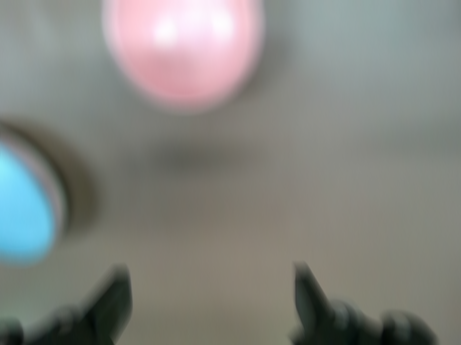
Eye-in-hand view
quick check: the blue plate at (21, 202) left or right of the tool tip Going by the photo, left.
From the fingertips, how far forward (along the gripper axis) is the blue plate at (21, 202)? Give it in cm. 23.0 cm along the approach axis.
